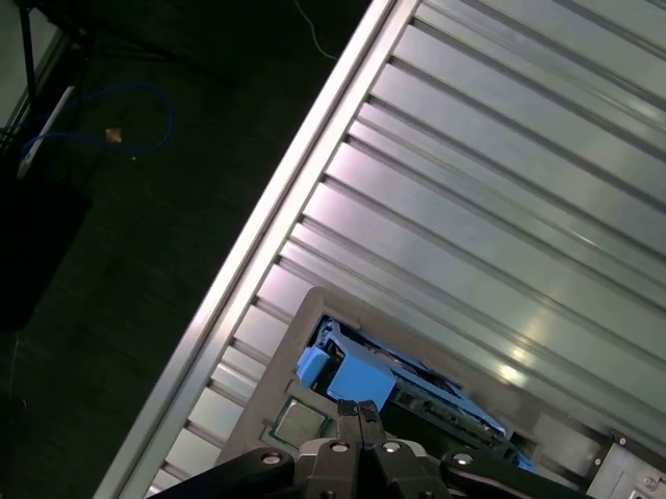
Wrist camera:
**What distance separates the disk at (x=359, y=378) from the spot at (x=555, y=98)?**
12.1 inches

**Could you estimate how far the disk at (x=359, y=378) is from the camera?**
7.5 inches

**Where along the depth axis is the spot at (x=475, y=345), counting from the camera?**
13.6 inches

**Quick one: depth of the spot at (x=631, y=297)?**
13.6 inches

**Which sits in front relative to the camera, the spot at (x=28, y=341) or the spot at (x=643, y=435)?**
The spot at (x=643, y=435)

